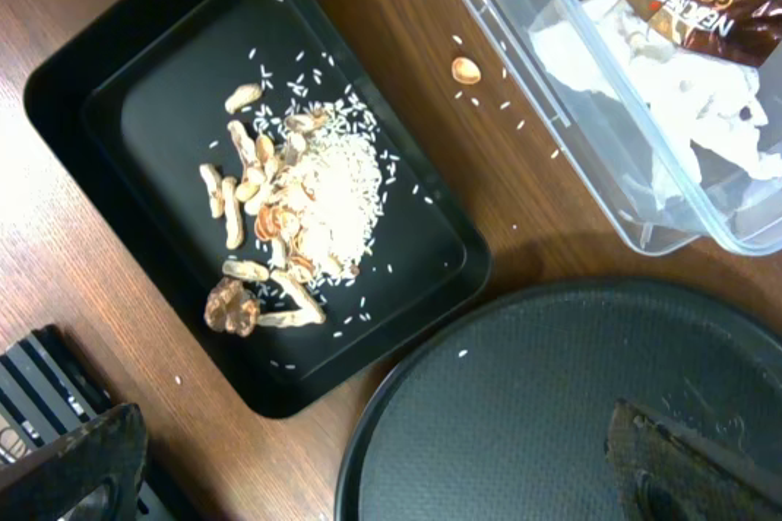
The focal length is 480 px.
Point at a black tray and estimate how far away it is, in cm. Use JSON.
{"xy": [127, 91], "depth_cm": 32.6}
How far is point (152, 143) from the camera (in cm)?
33.0
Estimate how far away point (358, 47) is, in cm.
32.0
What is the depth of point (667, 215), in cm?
30.2
